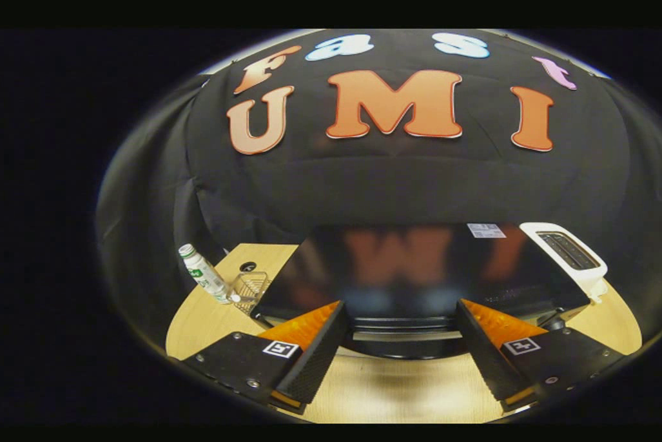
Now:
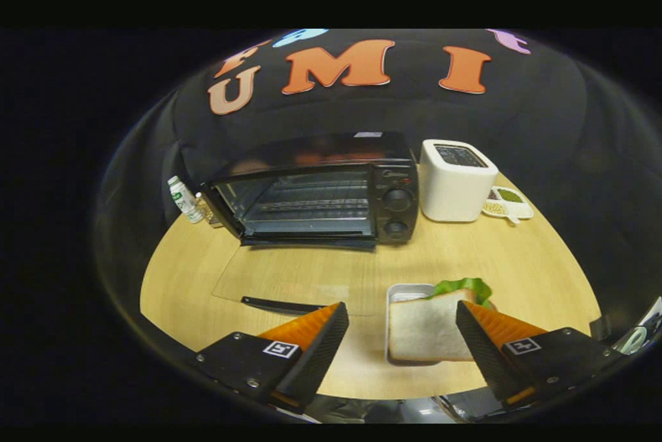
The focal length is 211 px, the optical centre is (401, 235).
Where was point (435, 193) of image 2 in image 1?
hidden
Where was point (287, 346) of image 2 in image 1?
on the gripper
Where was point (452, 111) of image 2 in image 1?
[521, 177]
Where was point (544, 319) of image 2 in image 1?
out of view
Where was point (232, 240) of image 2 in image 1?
hidden
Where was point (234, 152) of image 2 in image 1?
[265, 209]
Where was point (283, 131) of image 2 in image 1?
[330, 193]
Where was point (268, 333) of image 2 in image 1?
on the gripper
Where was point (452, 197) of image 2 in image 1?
hidden
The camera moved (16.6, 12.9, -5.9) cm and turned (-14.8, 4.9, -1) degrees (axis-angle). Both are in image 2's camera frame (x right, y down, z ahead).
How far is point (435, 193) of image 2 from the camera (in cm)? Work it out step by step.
In image 1: hidden, so can't triangulate
Estimated depth ≈ 38.8 cm
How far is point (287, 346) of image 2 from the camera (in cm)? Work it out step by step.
In image 1: it moves with the camera, so can't triangulate
Estimated depth ≈ 7.3 cm
